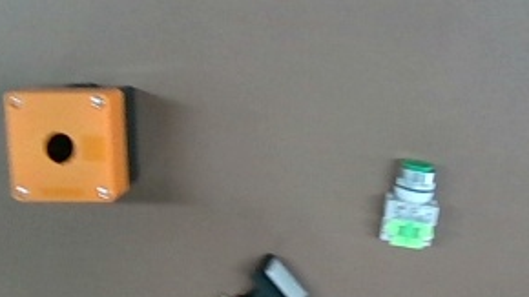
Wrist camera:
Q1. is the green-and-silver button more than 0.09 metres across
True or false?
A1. False

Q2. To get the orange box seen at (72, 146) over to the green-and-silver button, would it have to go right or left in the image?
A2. Right

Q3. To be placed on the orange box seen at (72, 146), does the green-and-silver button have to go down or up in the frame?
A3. Up

